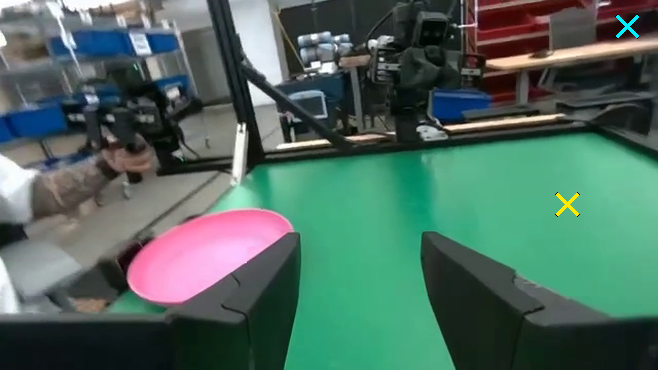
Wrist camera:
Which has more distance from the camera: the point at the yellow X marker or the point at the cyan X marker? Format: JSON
{"result": "point at the cyan X marker"}

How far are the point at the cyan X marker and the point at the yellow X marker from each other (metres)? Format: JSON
{"result_m": 4.4}

